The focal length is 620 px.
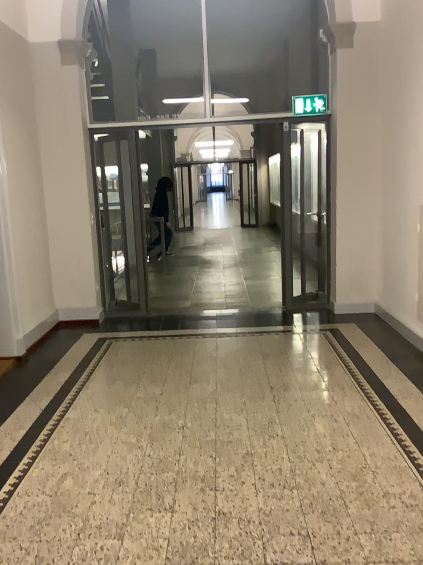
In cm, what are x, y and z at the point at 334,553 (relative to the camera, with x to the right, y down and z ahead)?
(50, 110, 249)

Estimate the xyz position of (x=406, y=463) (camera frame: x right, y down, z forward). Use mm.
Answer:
(1022, 951, 3257)

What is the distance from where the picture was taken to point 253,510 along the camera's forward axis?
112 inches

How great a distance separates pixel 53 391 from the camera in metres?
4.53

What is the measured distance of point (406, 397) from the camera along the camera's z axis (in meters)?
4.20

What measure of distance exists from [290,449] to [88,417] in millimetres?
1376

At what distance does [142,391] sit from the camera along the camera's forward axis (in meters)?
4.46

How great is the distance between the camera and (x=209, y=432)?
3.74 m

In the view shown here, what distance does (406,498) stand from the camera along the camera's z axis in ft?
9.54

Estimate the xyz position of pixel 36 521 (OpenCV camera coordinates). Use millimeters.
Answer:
(-811, 1105, 2811)

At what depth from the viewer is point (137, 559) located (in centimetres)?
250

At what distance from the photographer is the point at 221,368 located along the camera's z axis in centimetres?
493

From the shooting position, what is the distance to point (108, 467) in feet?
10.9
